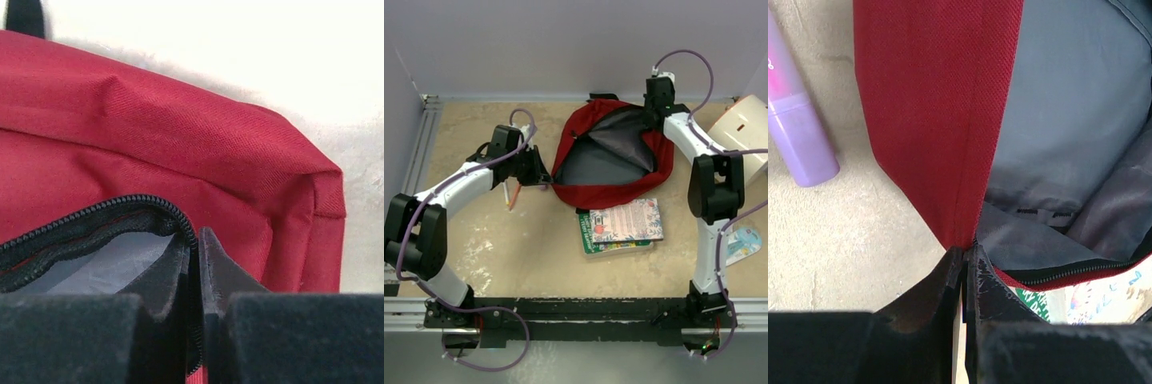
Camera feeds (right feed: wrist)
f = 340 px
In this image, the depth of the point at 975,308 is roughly 79 mm.
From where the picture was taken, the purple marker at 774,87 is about 171 mm away.
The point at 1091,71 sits 263 mm from the camera.
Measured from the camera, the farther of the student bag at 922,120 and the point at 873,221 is the point at 873,221.
